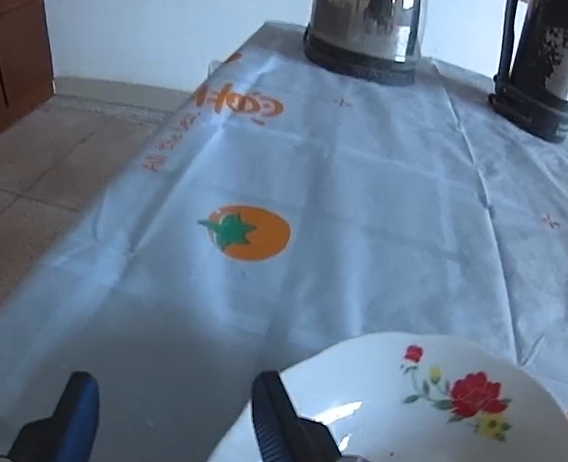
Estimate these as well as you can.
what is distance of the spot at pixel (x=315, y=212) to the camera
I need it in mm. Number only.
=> 307
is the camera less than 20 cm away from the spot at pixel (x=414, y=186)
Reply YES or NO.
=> NO.
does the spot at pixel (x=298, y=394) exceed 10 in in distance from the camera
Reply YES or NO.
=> NO.
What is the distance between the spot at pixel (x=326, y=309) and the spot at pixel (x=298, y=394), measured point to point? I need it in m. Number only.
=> 0.093
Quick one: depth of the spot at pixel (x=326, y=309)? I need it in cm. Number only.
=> 24.2
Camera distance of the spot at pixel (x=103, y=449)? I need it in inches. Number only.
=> 6.2
